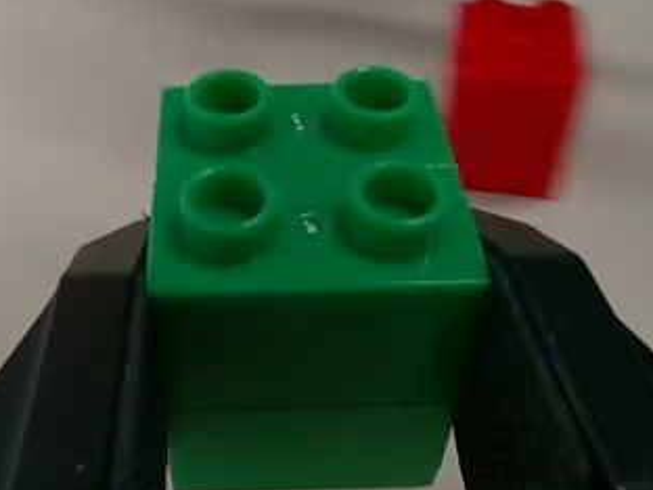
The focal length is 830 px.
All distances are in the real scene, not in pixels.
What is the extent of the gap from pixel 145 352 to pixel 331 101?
0.115ft

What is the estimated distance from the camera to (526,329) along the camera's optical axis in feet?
0.231

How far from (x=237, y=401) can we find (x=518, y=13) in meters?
0.145

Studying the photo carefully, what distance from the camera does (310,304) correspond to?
2.95 inches

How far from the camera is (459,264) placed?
77mm

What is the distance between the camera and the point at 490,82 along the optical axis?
0.612ft

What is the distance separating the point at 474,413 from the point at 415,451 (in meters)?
0.014

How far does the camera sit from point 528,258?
0.077m

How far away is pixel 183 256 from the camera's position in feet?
0.249

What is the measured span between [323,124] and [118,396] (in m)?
0.040

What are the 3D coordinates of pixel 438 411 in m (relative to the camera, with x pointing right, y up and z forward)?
(0.011, -0.017, 0.089)

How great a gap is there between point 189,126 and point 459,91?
113 mm

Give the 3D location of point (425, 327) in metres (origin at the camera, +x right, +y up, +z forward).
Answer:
(0.009, -0.008, 0.079)

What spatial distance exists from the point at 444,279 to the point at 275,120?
0.027 m

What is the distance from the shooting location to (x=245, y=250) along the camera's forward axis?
7.5 centimetres

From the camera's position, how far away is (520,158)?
199mm

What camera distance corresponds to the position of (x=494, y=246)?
0.261 feet

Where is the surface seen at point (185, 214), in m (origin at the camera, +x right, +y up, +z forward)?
(-0.013, 0.003, 0.075)
